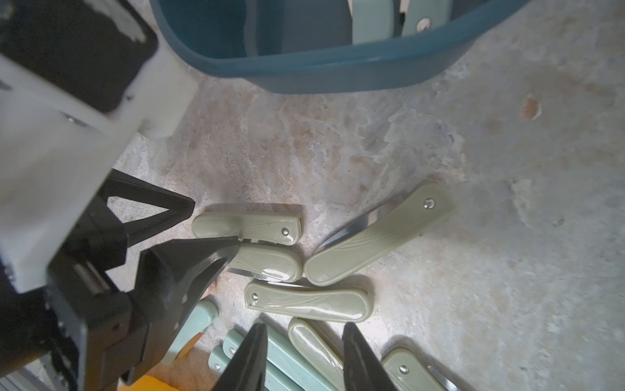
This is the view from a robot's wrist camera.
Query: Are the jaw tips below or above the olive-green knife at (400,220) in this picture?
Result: Below
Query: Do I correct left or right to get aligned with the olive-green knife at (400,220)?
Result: Right
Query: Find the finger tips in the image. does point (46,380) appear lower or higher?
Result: Lower
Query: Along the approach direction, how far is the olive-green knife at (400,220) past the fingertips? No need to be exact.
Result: Approx. 5 cm
